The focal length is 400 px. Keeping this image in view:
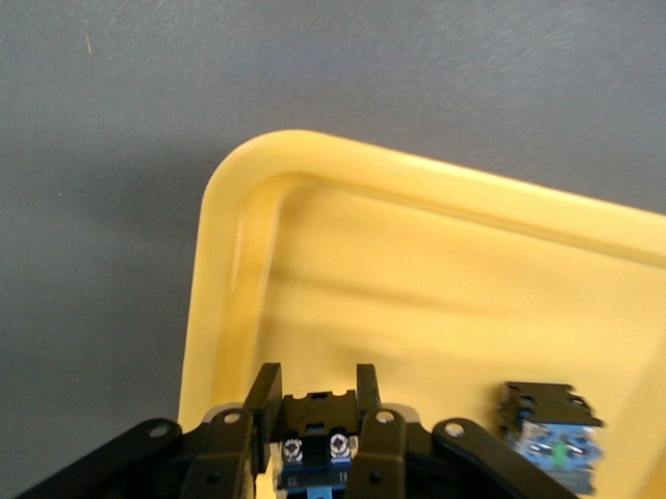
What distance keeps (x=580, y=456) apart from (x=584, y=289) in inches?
2.90

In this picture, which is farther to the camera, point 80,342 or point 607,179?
point 80,342

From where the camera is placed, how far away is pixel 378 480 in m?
0.086

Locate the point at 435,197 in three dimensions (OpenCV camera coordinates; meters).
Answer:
(0.039, -0.021, 0.156)

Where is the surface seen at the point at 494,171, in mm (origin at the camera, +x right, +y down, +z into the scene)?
(68, -34, 172)

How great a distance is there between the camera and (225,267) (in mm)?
163

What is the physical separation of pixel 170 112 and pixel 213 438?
0.438 feet

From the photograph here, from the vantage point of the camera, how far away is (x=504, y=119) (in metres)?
0.166

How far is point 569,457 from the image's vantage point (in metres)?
0.176

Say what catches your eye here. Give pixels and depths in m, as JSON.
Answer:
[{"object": "dark-bodied button", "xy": [312, 442], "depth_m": 0.132}, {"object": "yellow tray", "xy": [225, 269], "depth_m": 0.163}]

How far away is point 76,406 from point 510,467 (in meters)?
0.231

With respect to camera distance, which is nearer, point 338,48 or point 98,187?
point 338,48

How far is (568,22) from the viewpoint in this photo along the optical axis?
15.4cm

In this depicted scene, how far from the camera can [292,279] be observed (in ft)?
0.623

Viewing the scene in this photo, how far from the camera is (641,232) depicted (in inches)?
6.27

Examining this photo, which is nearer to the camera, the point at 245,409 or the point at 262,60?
the point at 245,409

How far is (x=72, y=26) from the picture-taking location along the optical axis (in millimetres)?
165

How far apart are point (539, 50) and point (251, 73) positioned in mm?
116
